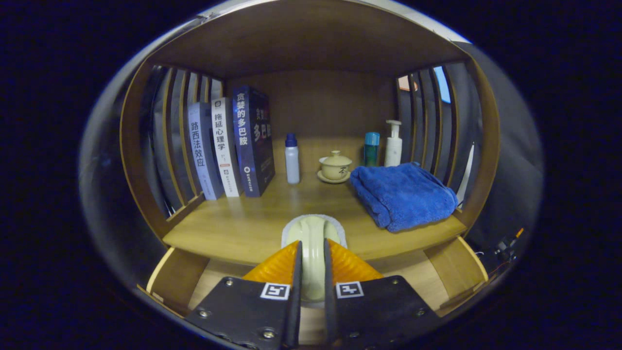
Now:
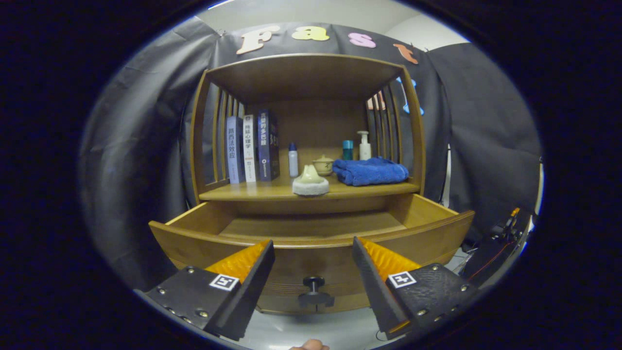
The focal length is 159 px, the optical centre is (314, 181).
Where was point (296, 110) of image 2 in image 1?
[296, 84]
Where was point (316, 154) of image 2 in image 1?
[325, 147]
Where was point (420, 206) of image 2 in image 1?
[460, 256]
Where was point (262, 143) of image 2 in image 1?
[242, 141]
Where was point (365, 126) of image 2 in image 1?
[393, 111]
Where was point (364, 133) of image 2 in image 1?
[396, 123]
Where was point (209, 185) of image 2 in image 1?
[174, 216]
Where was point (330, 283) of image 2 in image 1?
out of view
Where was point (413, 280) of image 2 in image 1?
on the gripper
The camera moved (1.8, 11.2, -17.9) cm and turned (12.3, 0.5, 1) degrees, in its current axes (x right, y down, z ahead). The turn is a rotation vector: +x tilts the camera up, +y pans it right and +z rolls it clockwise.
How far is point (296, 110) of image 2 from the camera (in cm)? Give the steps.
In image 1: (296, 84)
Lens distortion: too large to triangulate
Depth ≈ 60.8 cm
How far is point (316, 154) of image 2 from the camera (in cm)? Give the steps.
In image 1: (325, 147)
Lens distortion: small
Without the rotation = (325, 147) rotated by (-12.3, -0.5, -1) degrees = (323, 181)
Shift in y = 181 - 154 = 27 px
Pixels from centre = 181 - 181 = 0 px
Depth = (focal length × move down - pixels from centre × move ahead) / shift = (159 × 11.2 - 0 × (-17.9)) / 27 = (1780.8 - 0) / 27 = 1780.8 / 27 = 66.0 cm
